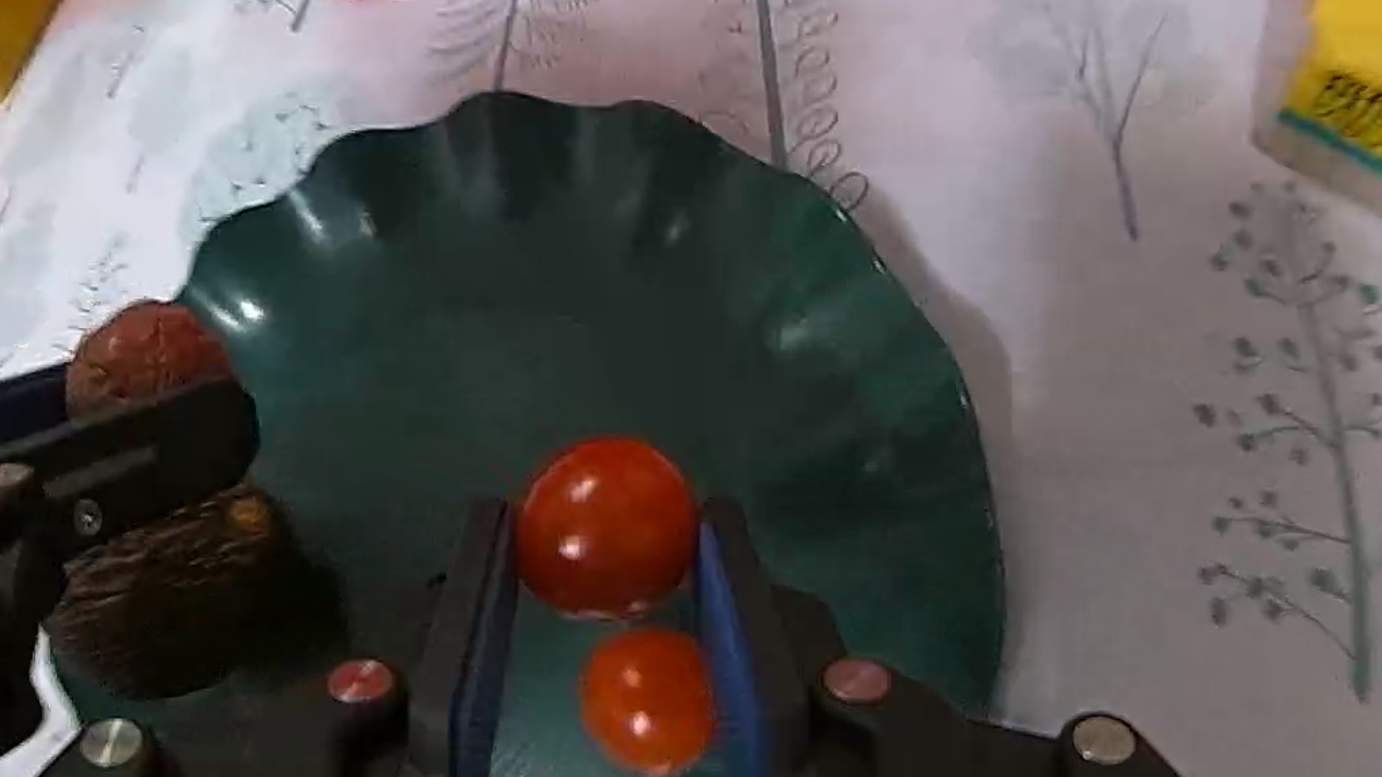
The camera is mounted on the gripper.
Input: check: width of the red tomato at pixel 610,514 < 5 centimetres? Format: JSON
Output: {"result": true}
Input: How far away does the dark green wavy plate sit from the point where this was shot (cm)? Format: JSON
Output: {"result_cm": 21.2}
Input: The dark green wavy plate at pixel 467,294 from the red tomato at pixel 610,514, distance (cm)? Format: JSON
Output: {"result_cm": 11.2}
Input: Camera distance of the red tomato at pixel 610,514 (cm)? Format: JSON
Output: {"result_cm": 11.1}
